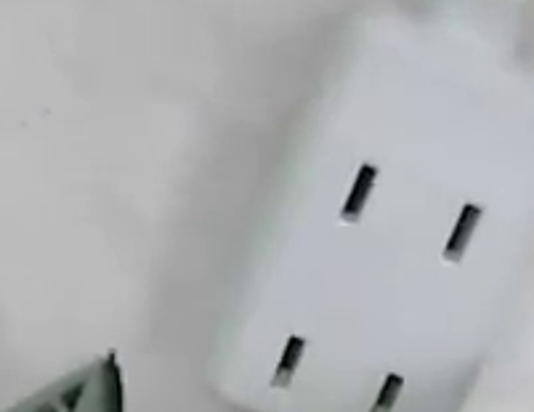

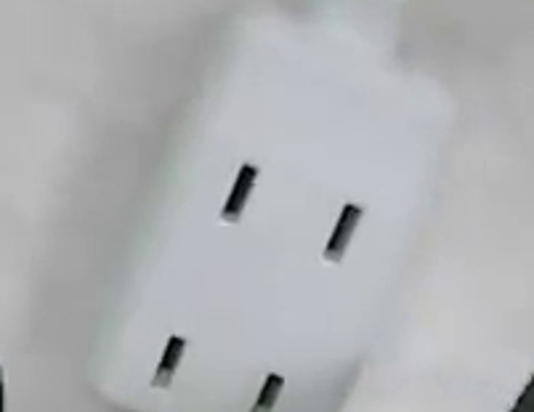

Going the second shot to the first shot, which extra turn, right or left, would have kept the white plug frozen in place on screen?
right
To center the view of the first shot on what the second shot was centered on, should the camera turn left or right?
right
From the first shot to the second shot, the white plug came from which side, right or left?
right
